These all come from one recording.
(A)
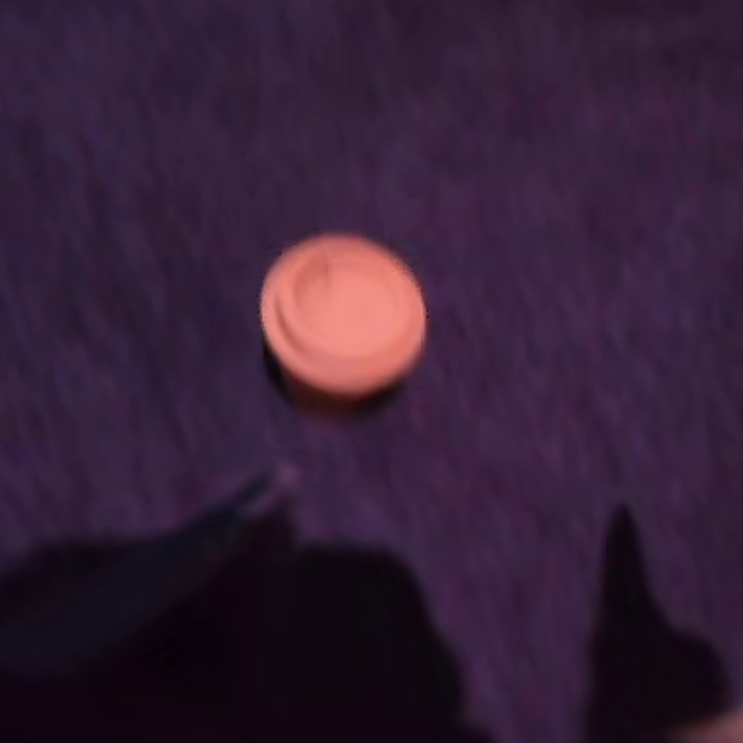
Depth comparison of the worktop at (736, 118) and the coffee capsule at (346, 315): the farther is the worktop.
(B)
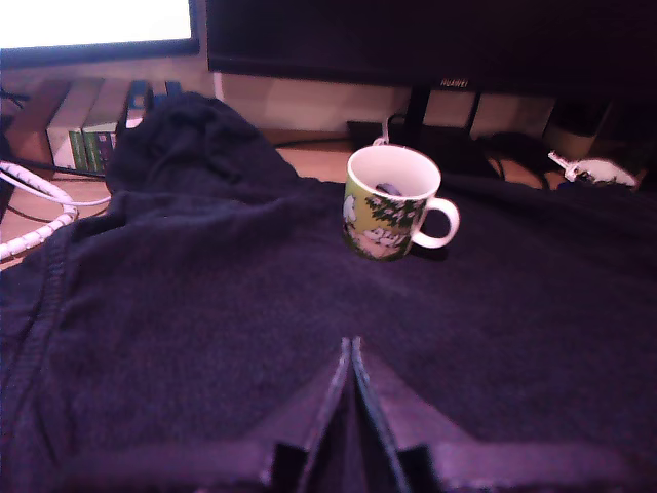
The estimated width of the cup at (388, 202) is 0.11 m.
